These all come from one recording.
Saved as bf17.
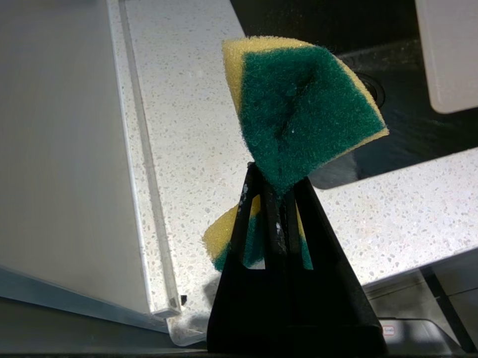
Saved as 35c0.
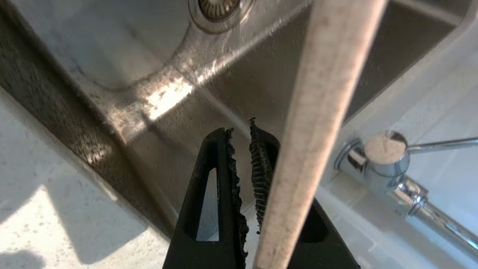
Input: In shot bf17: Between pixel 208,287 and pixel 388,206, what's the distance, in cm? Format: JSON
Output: {"answer_cm": 19.5}
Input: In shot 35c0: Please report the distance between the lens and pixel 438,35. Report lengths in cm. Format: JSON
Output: {"answer_cm": 51.1}
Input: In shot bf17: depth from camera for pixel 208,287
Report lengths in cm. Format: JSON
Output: {"answer_cm": 29.7}
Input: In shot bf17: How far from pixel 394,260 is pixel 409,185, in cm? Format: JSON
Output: {"answer_cm": 8.3}
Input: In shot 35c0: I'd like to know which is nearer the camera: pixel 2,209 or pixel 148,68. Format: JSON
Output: {"answer": "pixel 2,209"}
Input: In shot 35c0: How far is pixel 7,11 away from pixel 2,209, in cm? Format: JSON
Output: {"answer_cm": 22.3}
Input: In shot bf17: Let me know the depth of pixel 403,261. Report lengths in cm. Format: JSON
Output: {"answer_cm": 29.5}
